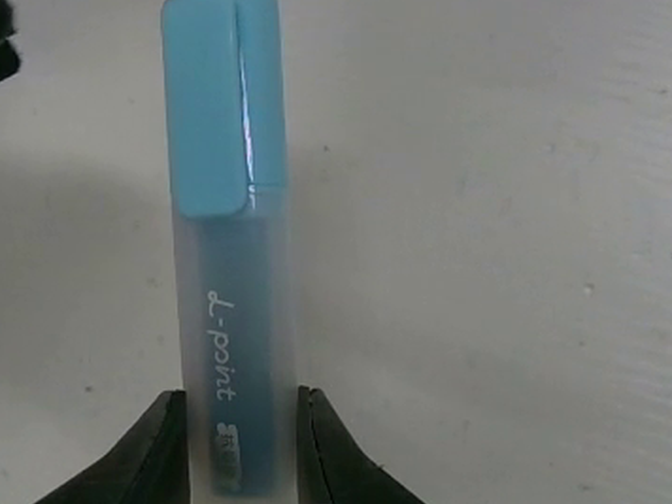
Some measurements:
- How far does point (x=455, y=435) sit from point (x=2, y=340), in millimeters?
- Looks like 177 mm.
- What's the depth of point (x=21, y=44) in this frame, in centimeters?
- The camera is 28.0 cm from point (x=21, y=44).
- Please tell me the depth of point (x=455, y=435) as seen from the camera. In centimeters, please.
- 21.0 cm or so.
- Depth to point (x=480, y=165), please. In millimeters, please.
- Its depth is about 212 mm.
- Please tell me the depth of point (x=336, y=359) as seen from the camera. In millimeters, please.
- About 225 mm from the camera.
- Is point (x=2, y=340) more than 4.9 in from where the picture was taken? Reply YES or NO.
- YES.
